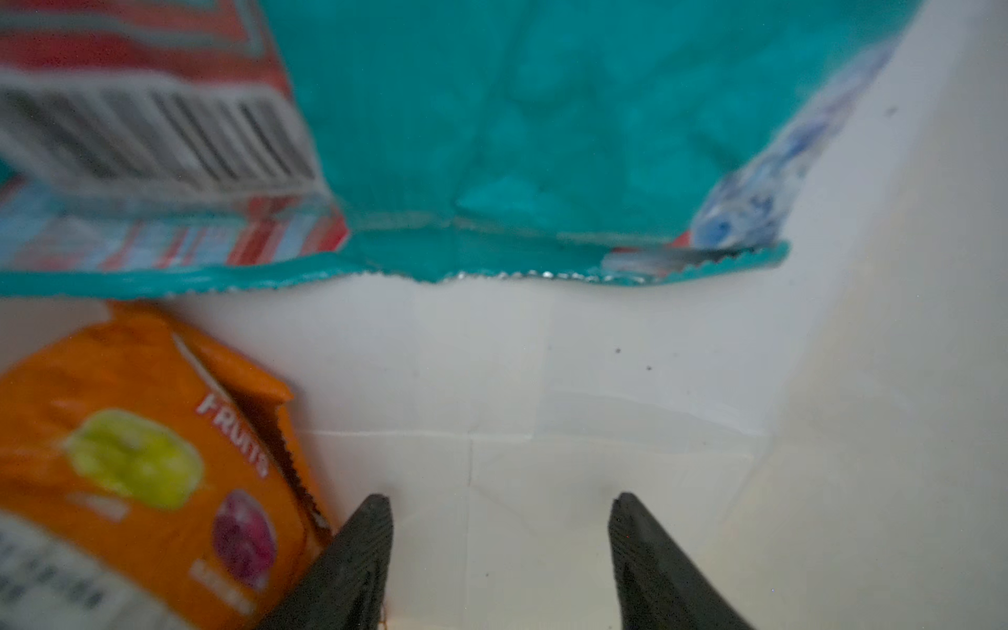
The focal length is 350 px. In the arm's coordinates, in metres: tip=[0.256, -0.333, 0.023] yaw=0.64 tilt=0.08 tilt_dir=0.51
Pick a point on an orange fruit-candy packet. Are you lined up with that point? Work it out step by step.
Orange fruit-candy packet: pixel (125, 436)
Spot straight below the gripper: (495, 491)
Error right in the image ≈ -0.057 m
Error up in the image ≈ 0.050 m
Image right, in the arm's axes = (cos(yaw), sin(yaw)) = (cos(0.64), sin(0.64)) = (0.802, 0.597)
Image up, in the arm's axes = (-sin(yaw), cos(yaw)) = (-0.597, 0.802)
Move = error right × image right + error up × image up = -0.057 × (0.802, 0.597) + 0.050 × (-0.597, 0.802) = (-0.076, 0.006) m
New position = tip + move = (0.256, -0.333) + (-0.076, 0.006) = (0.180, -0.327) m
Distance to move = √((-0.076)² + 0.006²) = 0.076 m
Lined up (within 0.02 m)? 0.076 ≥ 0.02, so no
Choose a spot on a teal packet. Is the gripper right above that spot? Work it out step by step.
Teal packet: pixel (518, 125)
Spot straight below the gripper: (495, 491)
Error right in the image ≈ 0.003 m
Error up in the image ≈ 0.088 m
Image right, in the arm's axes = (cos(yaw), sin(yaw)) = (cos(0.64), sin(0.64)) = (0.802, 0.597)
Image up, in the arm's axes = (-sin(yaw), cos(yaw)) = (-0.597, 0.802)
Move = error right × image right + error up × image up = 0.003 × (0.802, 0.597) + 0.088 × (-0.597, 0.802) = (-0.050, 0.072) m
New position = tip + move = (0.256, -0.333) + (-0.050, 0.072) = (0.206, -0.261) m
Distance to move = √((-0.050)² + 0.072²) = 0.088 m
Lined up (within 0.02 m)? 0.088 ≥ 0.02, so no
